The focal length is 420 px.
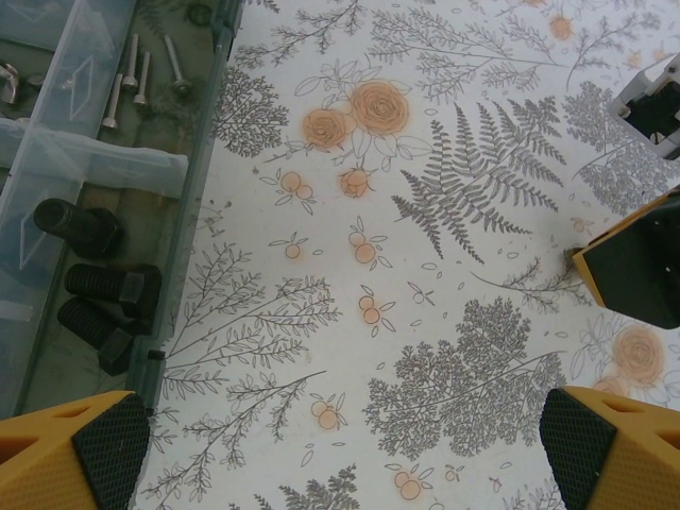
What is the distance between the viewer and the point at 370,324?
24.2 centimetres

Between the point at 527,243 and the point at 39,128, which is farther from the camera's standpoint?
the point at 527,243

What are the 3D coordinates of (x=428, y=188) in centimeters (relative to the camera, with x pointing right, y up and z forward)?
(6.0, 4.3, 26.9)

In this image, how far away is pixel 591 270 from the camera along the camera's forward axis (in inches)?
9.55

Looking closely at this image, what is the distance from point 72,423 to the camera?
0.075 m

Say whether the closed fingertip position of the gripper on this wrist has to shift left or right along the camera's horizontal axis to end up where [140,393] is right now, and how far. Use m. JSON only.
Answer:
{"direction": "left", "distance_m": 0.081}

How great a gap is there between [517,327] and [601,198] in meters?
0.121

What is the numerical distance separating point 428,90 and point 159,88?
0.172 m

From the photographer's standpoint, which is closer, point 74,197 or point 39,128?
point 39,128

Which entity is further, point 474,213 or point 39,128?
point 474,213

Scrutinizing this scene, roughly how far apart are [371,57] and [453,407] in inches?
9.02

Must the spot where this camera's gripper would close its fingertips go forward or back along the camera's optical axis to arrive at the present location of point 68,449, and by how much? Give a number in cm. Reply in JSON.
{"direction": "back", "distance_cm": 2.4}

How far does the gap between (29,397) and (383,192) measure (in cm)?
21.5

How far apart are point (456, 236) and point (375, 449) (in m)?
0.136

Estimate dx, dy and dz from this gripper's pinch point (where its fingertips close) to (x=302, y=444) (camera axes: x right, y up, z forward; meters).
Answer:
(-0.019, -0.065, 0.127)

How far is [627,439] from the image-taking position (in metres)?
0.067

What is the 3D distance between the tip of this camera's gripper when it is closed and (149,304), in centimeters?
14.1

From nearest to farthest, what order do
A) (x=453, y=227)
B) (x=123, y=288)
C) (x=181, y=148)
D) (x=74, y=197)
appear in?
(x=123, y=288) → (x=74, y=197) → (x=181, y=148) → (x=453, y=227)

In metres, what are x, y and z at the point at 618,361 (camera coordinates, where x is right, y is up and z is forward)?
(0.186, -0.070, 0.272)

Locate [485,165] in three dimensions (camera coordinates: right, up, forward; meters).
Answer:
(0.101, 0.061, 0.282)

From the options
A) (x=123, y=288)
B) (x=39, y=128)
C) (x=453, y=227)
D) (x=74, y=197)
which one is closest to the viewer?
(x=39, y=128)

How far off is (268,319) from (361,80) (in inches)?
6.56

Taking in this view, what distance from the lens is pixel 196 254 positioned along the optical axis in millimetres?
229

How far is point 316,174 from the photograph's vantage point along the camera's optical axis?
0.834ft

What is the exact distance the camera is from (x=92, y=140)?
0.574ft

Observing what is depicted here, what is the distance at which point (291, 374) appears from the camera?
8.92 inches

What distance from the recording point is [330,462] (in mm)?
221
